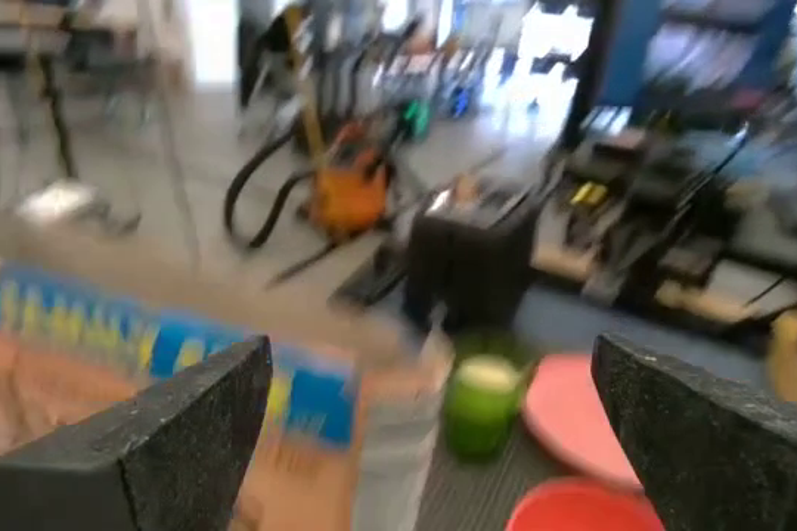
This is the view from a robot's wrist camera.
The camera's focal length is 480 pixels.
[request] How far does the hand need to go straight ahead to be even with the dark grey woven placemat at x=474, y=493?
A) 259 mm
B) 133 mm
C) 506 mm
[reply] A
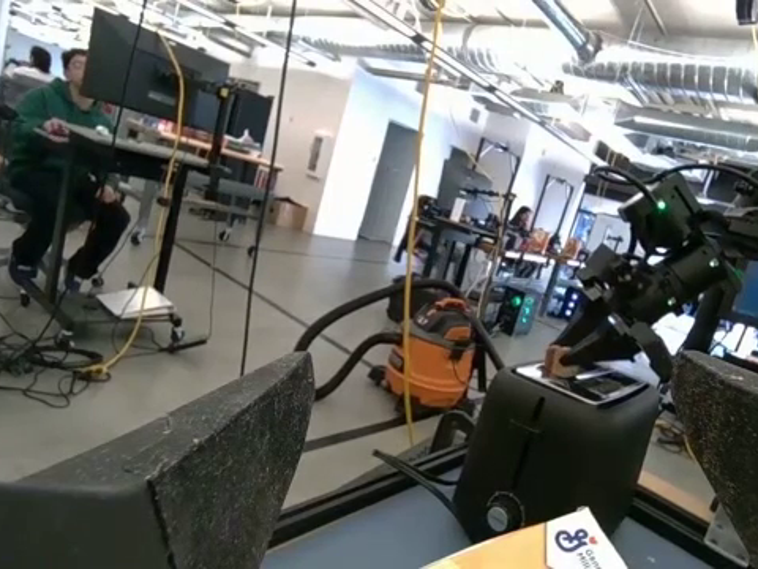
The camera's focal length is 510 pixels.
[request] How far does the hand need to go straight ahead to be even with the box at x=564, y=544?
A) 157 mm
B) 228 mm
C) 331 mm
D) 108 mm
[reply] D
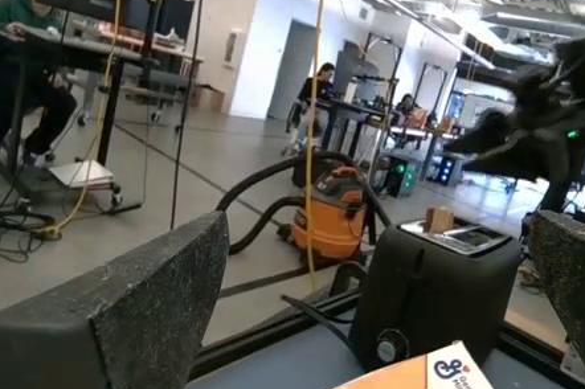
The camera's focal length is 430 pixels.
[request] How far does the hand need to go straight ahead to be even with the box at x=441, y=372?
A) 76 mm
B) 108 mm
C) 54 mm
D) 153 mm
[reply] B
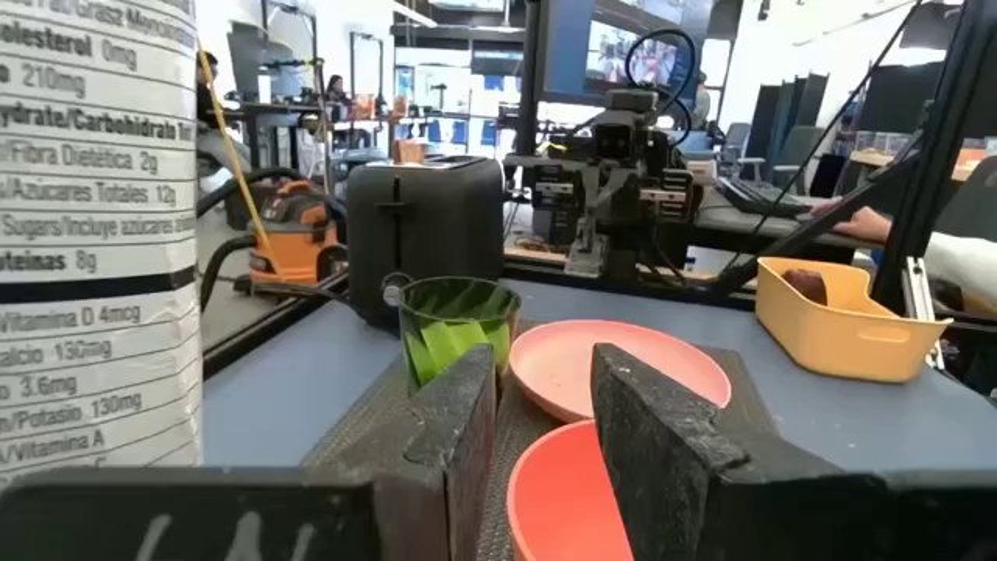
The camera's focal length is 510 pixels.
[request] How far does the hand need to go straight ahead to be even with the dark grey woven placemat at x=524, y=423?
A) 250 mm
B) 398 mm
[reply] A
